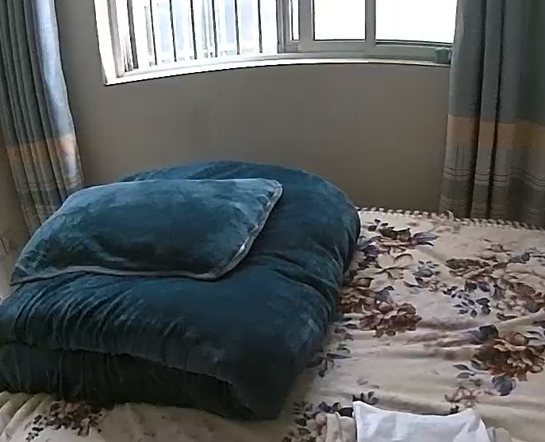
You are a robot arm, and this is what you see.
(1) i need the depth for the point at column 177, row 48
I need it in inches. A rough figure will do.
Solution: 80
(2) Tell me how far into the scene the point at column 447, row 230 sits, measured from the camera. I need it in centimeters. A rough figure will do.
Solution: 139
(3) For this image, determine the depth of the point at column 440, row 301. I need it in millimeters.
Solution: 1074
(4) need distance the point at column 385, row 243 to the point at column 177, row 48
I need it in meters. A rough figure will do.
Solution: 1.32
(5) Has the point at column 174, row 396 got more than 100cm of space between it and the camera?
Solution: no
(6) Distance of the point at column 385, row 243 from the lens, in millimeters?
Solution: 1354
